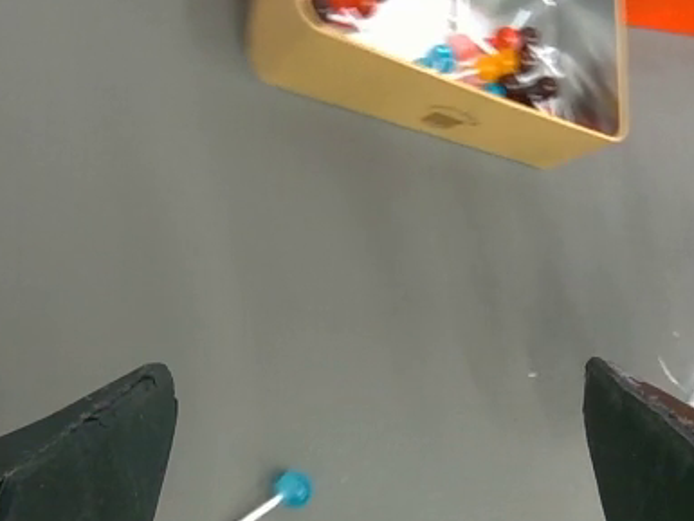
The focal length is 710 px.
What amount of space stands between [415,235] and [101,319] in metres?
0.152

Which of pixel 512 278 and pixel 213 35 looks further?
pixel 512 278

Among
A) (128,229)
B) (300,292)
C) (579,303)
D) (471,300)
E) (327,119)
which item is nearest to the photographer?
(128,229)

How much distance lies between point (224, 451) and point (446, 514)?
11.3 centimetres

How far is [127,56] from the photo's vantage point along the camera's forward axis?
0.285 m

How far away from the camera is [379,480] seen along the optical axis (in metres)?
0.305

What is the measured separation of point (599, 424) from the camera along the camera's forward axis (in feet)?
0.443

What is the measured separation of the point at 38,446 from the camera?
3.88 inches

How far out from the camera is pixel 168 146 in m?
0.286

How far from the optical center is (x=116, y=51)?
0.283 m

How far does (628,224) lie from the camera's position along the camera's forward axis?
42.9 cm

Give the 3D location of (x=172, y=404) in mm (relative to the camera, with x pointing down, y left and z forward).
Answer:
(31, 37, 149)

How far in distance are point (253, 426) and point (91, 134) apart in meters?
0.129

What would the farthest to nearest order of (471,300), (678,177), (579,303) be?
(678,177) > (579,303) > (471,300)

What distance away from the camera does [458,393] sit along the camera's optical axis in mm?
337

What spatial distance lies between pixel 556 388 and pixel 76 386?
0.242 meters

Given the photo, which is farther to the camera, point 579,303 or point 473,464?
point 579,303

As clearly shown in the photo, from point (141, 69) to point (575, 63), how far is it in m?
0.241

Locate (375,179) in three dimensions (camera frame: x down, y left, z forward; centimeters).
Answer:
(-3.8, -1.4, 33.6)

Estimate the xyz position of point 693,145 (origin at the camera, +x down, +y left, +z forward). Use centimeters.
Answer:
(-8.0, -24.1, 48.3)

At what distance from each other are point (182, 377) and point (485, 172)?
19.5cm

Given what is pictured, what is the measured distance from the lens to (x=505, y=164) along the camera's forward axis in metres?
0.384
